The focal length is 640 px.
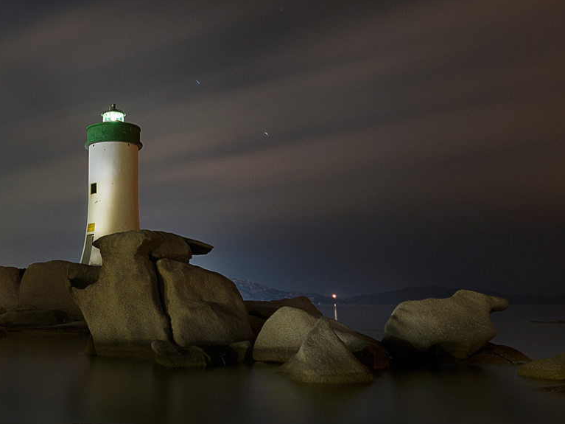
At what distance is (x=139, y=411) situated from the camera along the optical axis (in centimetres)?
867

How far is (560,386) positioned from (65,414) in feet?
28.4

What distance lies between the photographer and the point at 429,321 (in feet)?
53.4

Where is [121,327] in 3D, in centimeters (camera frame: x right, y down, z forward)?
(-391, 280, 1509)

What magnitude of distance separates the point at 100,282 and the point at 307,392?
6.48m

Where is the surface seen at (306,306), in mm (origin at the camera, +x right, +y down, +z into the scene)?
(443, 2684, 19213)

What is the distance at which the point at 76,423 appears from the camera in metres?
7.63

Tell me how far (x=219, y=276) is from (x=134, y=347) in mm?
2906

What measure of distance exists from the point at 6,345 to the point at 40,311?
18.4ft

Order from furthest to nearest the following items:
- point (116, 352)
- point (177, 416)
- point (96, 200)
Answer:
point (96, 200), point (116, 352), point (177, 416)

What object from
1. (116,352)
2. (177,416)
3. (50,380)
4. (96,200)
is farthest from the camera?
(96,200)

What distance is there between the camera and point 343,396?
10993 mm

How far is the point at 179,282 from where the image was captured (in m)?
15.3

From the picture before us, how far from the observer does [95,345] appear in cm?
1527

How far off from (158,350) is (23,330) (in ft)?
32.9

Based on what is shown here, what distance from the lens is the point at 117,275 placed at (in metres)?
15.2

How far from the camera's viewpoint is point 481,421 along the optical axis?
371 inches

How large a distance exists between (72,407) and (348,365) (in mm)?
5520

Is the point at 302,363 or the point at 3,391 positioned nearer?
the point at 3,391

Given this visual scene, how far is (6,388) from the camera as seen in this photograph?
32.0 feet

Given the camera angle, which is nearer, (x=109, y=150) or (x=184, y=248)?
(x=184, y=248)

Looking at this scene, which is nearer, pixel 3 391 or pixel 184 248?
pixel 3 391

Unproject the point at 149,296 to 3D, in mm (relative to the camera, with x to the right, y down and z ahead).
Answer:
(-3259, 2062, 15216)
